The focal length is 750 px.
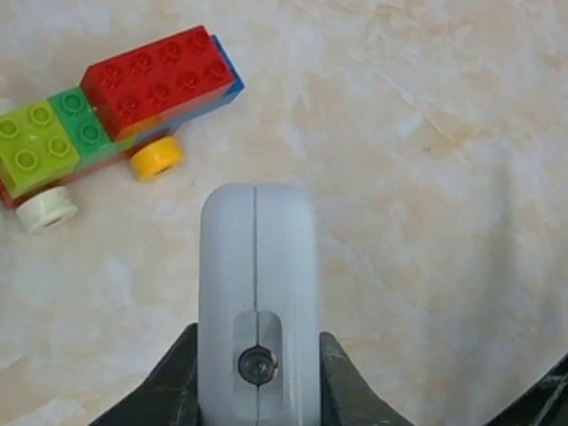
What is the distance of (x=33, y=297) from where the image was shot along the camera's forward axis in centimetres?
35.2

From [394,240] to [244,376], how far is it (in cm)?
36.3

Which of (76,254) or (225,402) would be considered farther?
(76,254)

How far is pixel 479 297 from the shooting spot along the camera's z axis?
1.544 feet

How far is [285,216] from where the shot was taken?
0.106m

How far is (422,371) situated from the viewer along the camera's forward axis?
1.431ft

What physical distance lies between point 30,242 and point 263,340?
285 mm

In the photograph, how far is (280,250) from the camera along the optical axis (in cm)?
10.4

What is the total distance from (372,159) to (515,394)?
0.559ft

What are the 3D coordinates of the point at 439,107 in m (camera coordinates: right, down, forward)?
(0.102, -0.069, 0.504)

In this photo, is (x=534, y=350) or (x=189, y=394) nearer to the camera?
(x=189, y=394)

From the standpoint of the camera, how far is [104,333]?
1.187 ft

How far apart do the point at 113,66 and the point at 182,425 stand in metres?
0.259

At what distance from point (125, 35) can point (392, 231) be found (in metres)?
0.194

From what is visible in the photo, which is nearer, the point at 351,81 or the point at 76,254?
the point at 76,254

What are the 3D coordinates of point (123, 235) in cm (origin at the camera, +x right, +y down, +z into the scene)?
(-8.3, 1.2, 38.1)

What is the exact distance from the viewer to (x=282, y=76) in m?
0.455

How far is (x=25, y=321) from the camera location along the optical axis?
34.7cm

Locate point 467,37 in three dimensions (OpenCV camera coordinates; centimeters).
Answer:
(12.8, -12.3, 53.5)

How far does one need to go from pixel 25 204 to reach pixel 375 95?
23.7 cm

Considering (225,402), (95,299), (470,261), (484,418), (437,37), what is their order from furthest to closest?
(437,37), (470,261), (484,418), (95,299), (225,402)

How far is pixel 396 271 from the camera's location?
45.0cm

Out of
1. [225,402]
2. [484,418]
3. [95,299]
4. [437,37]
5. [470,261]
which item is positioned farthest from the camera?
[437,37]
